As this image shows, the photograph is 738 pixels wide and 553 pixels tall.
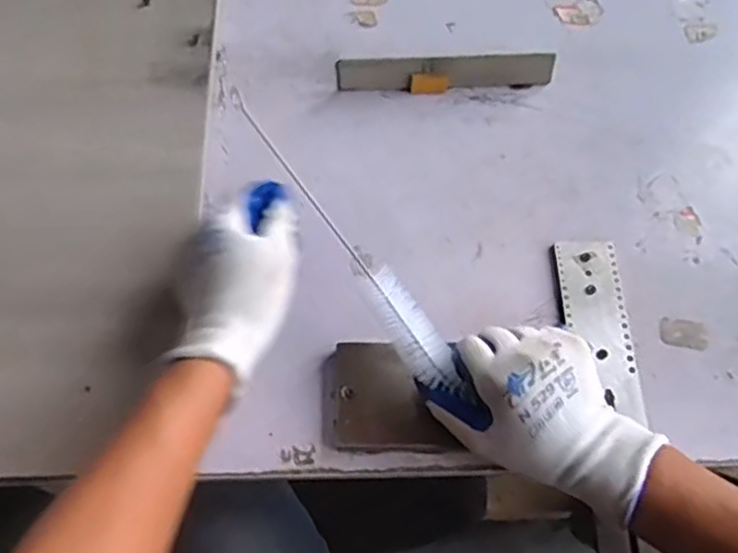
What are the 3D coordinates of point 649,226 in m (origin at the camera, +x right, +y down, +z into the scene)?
(0.239, -0.043, 0.594)

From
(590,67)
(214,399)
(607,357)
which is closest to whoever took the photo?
(214,399)

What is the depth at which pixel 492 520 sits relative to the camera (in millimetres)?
1052

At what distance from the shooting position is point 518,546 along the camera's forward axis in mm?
1046

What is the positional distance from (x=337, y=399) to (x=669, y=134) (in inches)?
15.20

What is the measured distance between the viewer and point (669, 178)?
0.61 metres

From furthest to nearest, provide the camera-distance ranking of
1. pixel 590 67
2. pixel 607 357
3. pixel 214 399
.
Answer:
pixel 590 67 > pixel 607 357 > pixel 214 399

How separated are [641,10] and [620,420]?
1.510ft

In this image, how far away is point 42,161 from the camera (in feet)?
2.00

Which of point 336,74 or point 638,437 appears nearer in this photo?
point 638,437

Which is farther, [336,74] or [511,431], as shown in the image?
[336,74]

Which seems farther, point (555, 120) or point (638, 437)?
point (555, 120)

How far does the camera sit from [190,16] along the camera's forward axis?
67.8 centimetres

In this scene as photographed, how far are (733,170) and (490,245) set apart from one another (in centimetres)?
23.1

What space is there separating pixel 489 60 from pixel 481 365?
0.33 metres

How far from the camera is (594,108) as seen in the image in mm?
658

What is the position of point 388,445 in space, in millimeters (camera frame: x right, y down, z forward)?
(14, 121, 501)

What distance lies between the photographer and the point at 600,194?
0.60 metres

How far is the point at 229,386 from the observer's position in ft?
1.39

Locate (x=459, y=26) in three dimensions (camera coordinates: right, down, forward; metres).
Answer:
(0.092, -0.255, 0.710)

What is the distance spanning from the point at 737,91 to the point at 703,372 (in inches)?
11.75

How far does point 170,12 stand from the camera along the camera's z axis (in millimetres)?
679

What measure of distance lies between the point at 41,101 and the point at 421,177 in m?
0.36
